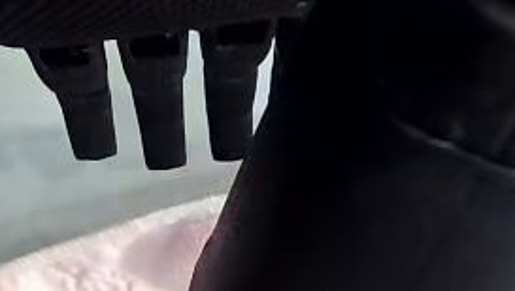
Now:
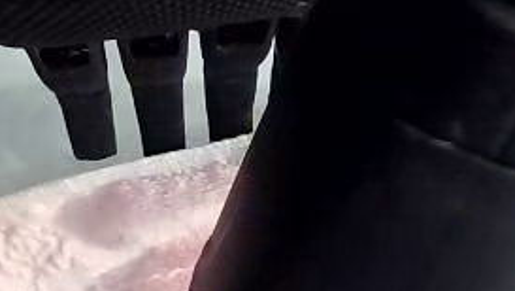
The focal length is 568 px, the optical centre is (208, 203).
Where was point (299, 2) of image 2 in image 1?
on the gripper
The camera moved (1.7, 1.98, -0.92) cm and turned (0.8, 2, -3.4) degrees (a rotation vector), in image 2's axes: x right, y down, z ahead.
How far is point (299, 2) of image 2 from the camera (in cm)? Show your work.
Same point in image 1: it moves with the camera, so can't triangulate
Depth: about 7.3 cm
